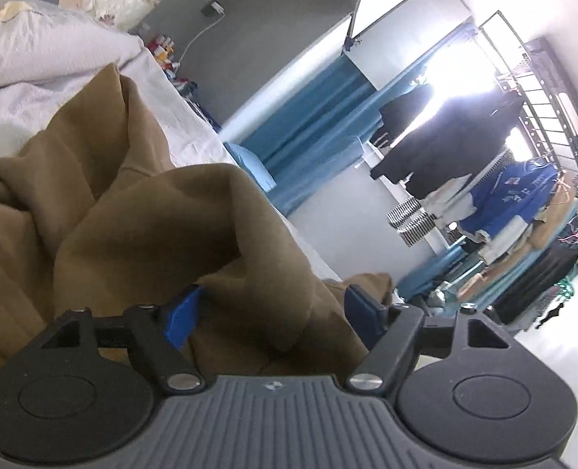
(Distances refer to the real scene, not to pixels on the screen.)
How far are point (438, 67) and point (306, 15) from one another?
1229 mm

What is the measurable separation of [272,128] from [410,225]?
114.8 cm

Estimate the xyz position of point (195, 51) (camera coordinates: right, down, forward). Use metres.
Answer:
(-0.425, -0.839, 1.205)

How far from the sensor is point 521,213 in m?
1.195

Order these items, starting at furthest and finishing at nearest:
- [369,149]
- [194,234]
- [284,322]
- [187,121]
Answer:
[369,149], [187,121], [194,234], [284,322]

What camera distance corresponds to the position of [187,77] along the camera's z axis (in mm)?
1246

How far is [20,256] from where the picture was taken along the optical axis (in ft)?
0.497

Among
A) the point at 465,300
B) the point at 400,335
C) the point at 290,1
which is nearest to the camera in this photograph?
the point at 400,335

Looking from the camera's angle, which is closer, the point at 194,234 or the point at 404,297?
the point at 194,234

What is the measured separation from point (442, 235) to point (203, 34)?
221.4cm

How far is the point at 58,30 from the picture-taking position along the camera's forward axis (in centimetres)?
25.1

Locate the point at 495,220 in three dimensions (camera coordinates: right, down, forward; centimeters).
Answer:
(102.8, -5.8, 130.0)

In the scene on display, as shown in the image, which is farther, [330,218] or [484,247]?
[330,218]

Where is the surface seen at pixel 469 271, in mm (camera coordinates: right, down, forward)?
(1012, 219, 1529)

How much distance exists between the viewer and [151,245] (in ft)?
0.507

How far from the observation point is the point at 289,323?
0.419 ft

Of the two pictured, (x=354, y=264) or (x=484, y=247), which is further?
(x=354, y=264)

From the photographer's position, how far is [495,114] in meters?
1.135

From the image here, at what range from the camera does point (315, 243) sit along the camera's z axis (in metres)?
2.447

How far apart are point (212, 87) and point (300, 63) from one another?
432 millimetres

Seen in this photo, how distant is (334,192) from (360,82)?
2.774ft

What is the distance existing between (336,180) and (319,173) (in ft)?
2.385

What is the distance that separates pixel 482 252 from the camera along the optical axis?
4.129ft
